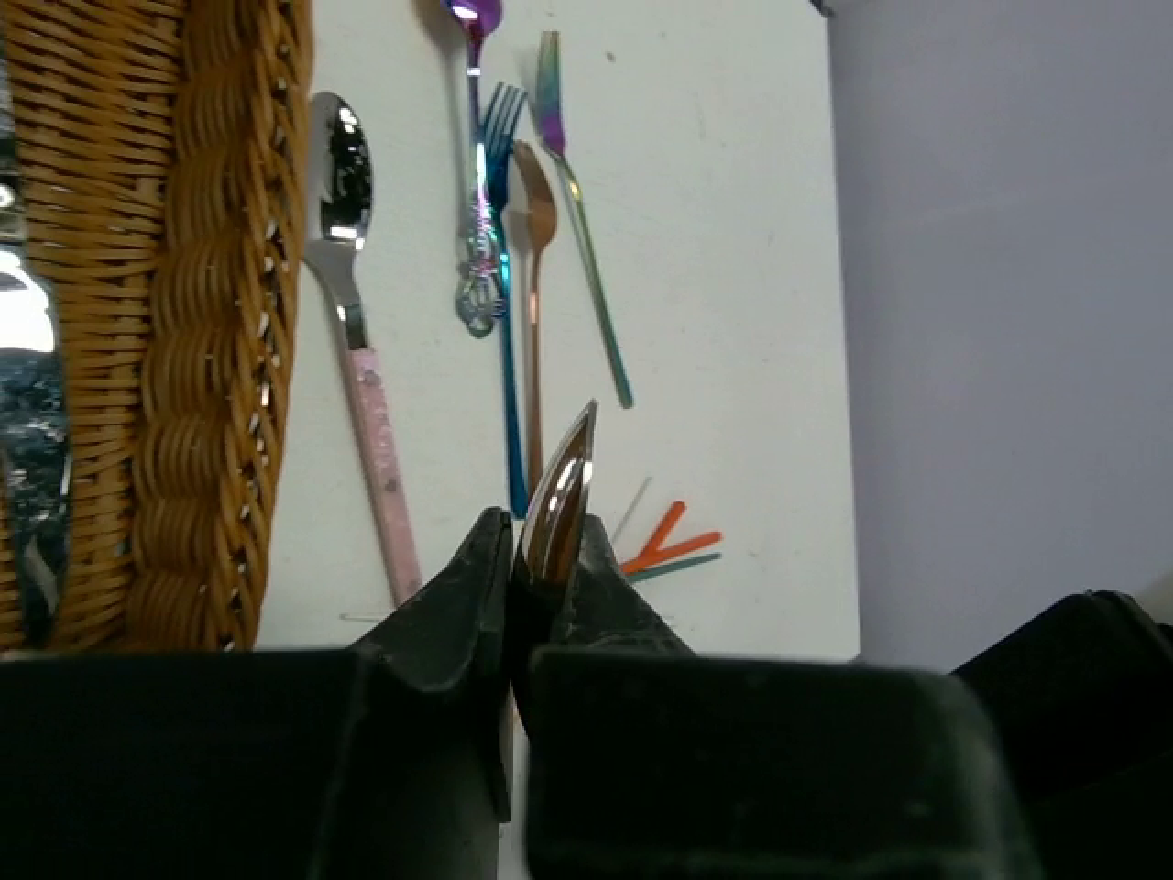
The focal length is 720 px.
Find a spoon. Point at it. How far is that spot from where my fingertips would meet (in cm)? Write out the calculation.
Where the fingertips would meet: at (546, 528), depth ≈ 14.9 cm
Spoon: at (339, 156), depth ≈ 27.3 cm
Forward = object depth - fingertip depth = 27.3 - 14.9 = 12.4 cm
Right of the fingertips ≈ -8.3 cm
Down from the fingertips ≈ -12.7 cm
Straight-line distance = sqrt(forward^2 + right^2 + down^2) = sqrt(12.4^2 + (-8.3)^2 + (-12.7)^2) = 19.6 cm
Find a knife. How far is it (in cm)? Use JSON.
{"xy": [33, 422], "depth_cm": 20.5}
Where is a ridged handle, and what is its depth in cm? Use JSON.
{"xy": [363, 376], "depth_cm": 29.7}
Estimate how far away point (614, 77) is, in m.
0.45
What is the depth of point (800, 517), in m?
0.65
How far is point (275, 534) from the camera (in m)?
0.27
